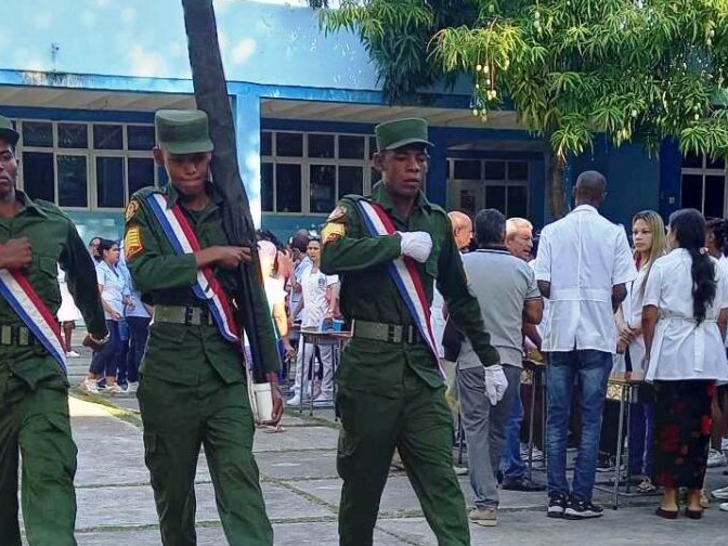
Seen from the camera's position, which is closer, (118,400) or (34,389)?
(34,389)

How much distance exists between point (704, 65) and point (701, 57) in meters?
0.16

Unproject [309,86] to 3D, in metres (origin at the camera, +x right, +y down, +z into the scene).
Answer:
(-0.90, -3.09, 19.31)

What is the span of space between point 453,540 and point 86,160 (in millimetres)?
19453

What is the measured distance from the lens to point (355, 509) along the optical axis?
15.6 feet

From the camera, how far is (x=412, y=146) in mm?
4820

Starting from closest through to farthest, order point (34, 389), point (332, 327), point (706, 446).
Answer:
point (34, 389), point (706, 446), point (332, 327)

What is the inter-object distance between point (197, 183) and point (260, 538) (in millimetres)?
1384

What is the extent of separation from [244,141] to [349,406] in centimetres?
1469

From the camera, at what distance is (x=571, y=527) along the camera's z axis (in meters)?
6.77

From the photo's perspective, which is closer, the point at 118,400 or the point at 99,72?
the point at 118,400

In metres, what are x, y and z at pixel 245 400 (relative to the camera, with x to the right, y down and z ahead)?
(-0.46, 0.50, 4.52)

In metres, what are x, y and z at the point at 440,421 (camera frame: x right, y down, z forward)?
(0.31, 0.61, 4.73)

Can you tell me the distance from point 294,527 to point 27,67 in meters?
13.2

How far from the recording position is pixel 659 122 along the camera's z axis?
16473mm

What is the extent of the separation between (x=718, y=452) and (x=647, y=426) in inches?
54.7

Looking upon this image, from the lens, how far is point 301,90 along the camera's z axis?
19.3 meters

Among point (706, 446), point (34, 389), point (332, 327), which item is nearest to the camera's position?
point (34, 389)

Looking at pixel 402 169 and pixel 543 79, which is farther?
pixel 543 79

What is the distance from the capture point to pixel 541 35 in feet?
52.0

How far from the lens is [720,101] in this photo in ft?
57.9

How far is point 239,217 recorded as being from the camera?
4.61 meters

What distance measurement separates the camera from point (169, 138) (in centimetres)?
445
